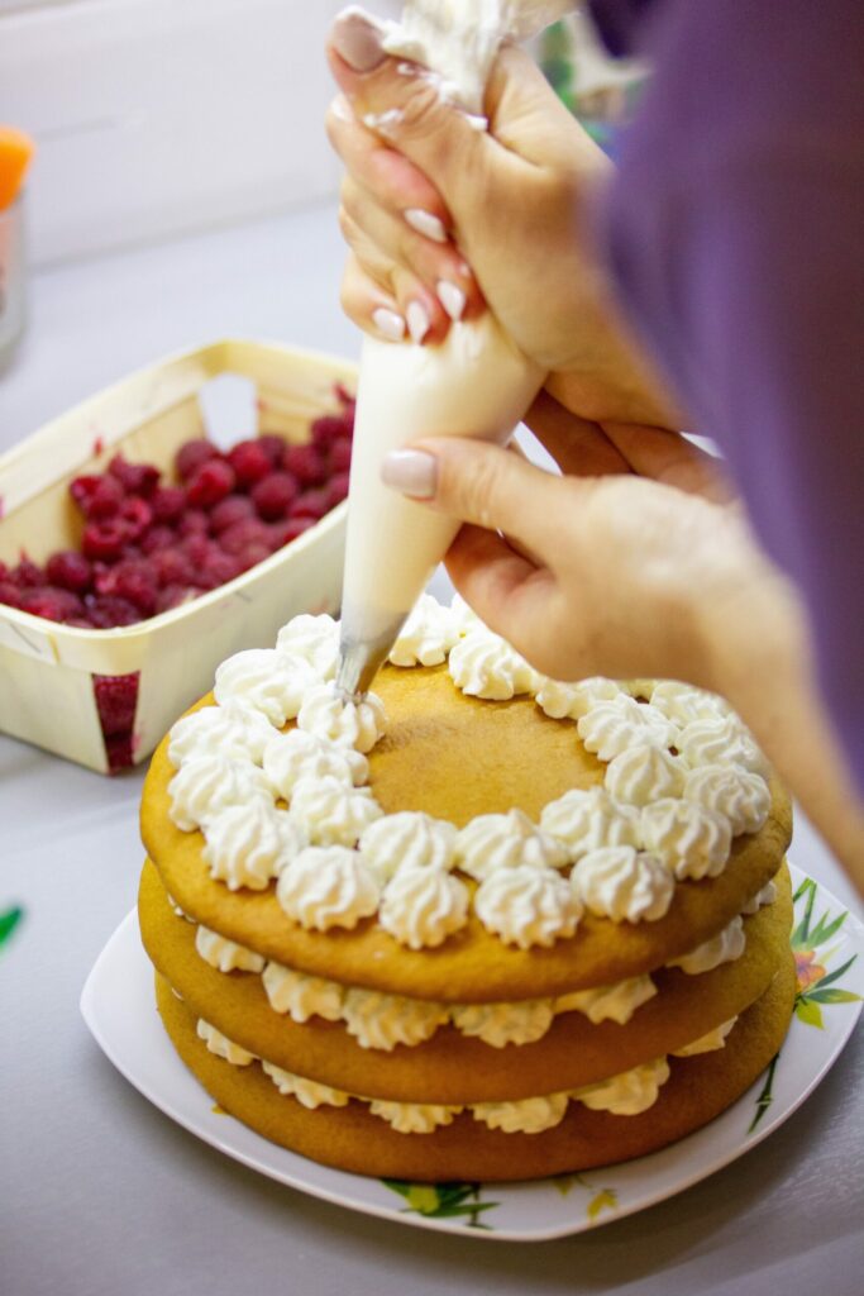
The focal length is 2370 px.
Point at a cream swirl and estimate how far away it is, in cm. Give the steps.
Pixel: (505, 846)
Edges: (456, 846), (562, 847)
Span in pixels = √((562 − 456)² + (847 − 846)²) = 106 px
Physical span ≈ 3.3 cm
Distance from the camera = focal length × physical span / span in pixels = 2370 × 3.3 / 106 = 73.8 cm
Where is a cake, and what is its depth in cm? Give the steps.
Pixel: (466, 908)
Edges: (149, 856), (792, 959)
Span in pixels = √((792 − 149)² + (959 − 856)²) = 651 px
Physical span ≈ 20.2 cm
Distance from the camera = focal length × physical span / span in pixels = 2370 × 20.2 / 651 = 73.5 cm
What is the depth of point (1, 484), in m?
0.96
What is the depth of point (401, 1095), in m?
0.71
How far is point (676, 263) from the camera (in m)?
0.53
